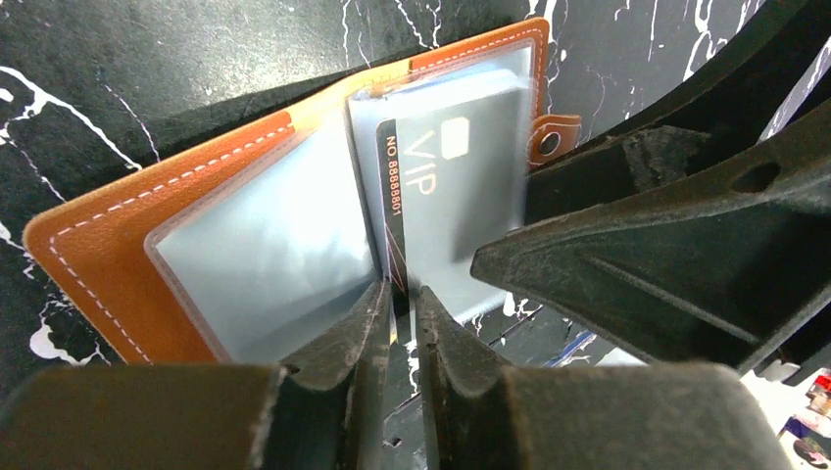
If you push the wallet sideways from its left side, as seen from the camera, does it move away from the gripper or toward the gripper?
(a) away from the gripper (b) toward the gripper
(b)

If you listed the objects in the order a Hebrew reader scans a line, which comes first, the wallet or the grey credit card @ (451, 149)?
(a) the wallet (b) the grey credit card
(b)

